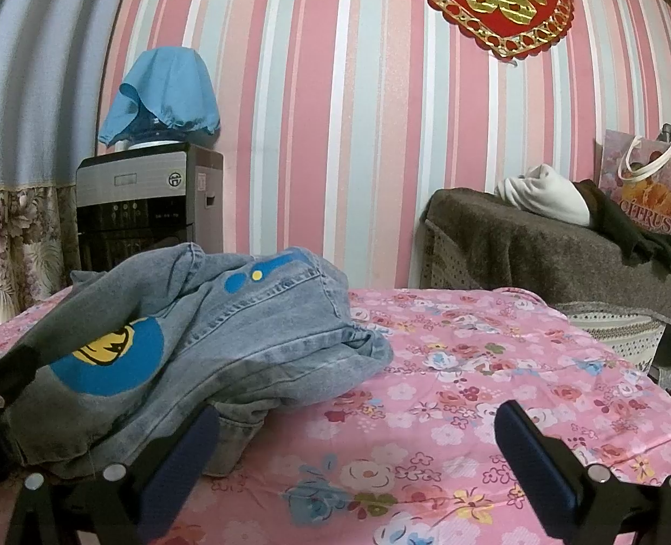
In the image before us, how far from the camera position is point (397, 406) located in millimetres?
270

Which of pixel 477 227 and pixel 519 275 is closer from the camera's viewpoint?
pixel 519 275

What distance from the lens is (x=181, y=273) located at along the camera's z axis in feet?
0.914

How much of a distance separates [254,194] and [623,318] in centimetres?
109.9

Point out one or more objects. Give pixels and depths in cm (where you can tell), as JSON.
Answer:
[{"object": "jacket", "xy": [214, 338], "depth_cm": 25.2}, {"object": "cream garment", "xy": [544, 192], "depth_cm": 70.9}, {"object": "floral shopping bag", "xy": [653, 192]}]

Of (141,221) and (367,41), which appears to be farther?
(367,41)

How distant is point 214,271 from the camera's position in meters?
0.308

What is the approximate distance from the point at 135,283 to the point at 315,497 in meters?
0.209

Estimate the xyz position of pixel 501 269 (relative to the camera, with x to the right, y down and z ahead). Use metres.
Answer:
(0.330, -0.011, 0.615)

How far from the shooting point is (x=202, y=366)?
213 mm

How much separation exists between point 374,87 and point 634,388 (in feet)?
3.277

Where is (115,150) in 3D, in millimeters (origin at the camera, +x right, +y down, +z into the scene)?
(-728, -420, 884)

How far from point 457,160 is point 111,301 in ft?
3.355

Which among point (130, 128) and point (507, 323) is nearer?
point (507, 323)

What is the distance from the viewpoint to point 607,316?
0.593 m

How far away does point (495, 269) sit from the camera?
0.624 metres

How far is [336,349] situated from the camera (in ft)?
0.960

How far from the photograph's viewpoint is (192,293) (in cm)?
29.1
